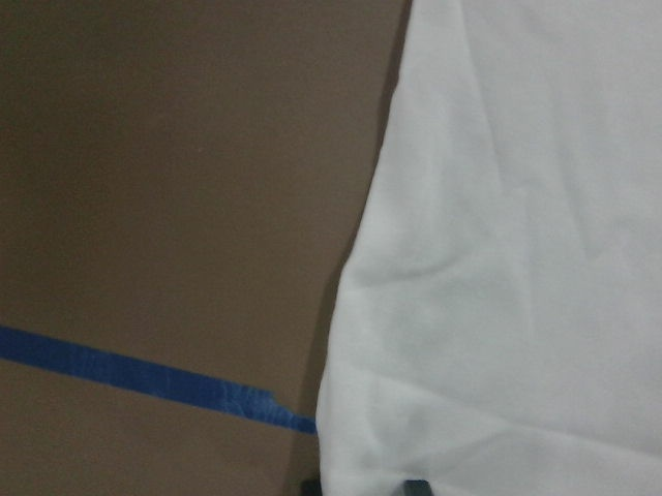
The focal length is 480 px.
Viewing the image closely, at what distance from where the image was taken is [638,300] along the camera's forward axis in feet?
0.494

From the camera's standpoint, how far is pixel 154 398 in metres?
0.146

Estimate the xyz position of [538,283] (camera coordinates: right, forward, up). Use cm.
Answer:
(6.4, 14.8, -1.0)

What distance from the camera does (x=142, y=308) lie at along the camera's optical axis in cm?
14.5

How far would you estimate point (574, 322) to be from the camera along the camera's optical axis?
14.9cm

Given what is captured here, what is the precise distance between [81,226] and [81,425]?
6.0cm

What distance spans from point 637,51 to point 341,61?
9.2cm

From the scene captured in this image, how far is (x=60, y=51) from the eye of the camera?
14.1cm

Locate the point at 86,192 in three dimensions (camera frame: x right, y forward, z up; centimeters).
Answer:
(-7.3, 14.3, 1.7)

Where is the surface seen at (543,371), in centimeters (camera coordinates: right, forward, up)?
(6.6, 14.9, -3.7)

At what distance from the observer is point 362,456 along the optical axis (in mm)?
146

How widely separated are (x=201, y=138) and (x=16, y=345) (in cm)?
8.3

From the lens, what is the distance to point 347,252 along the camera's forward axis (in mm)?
147

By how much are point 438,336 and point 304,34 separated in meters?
0.100

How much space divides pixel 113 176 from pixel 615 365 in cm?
16.5

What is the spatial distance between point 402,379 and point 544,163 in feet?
0.260

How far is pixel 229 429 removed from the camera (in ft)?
0.482

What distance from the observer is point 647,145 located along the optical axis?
14.9 cm
